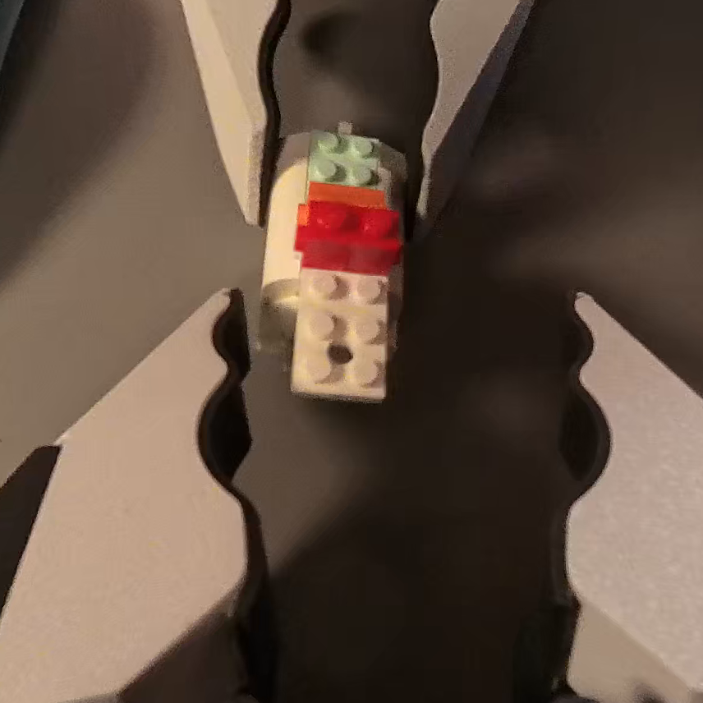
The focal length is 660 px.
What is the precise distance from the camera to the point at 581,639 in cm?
6.8

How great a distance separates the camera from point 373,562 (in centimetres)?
14.5

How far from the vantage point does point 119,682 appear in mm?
64

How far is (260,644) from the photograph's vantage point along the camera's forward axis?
0.243ft

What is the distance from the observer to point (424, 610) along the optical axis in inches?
5.60

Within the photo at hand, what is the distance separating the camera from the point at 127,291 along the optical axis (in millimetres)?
162

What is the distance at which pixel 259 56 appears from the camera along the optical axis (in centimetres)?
14.3

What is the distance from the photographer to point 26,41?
7.29 inches
